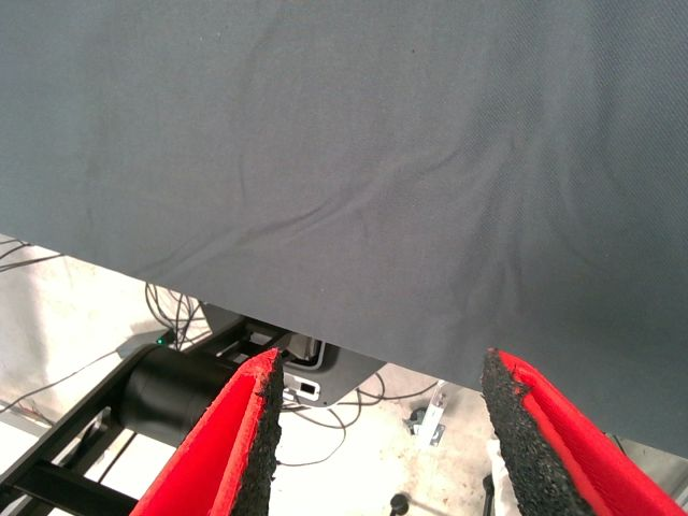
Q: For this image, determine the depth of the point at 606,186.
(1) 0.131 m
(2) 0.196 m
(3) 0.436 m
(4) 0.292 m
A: (2) 0.196 m
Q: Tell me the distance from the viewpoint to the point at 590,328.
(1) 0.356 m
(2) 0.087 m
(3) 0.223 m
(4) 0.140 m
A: (3) 0.223 m
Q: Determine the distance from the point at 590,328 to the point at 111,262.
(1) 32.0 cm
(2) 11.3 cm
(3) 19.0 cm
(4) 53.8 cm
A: (1) 32.0 cm
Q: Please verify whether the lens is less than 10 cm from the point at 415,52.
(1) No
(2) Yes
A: (1) No
